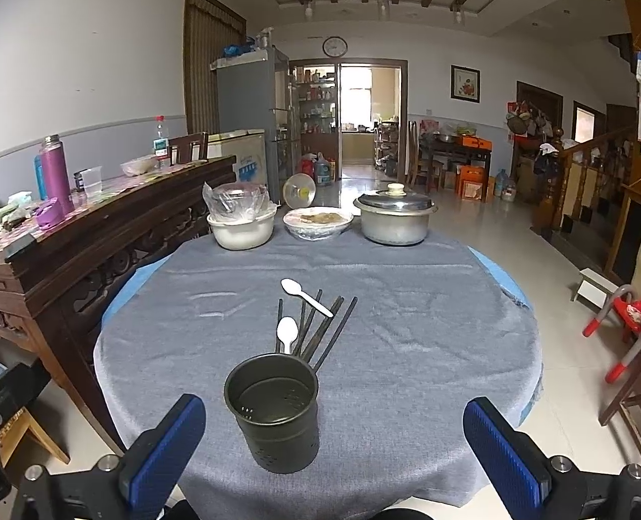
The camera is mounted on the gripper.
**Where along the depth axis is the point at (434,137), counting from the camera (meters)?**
That's 3.889 meters.

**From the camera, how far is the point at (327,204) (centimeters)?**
It's roughly 343.0 centimeters from the lens.

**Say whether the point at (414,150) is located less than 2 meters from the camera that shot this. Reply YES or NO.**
NO

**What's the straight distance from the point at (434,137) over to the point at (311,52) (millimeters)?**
It comes to 2330 millimeters.

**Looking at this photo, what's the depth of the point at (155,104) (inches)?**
It's about 78.3 inches away.

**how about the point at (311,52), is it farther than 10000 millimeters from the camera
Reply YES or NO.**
NO

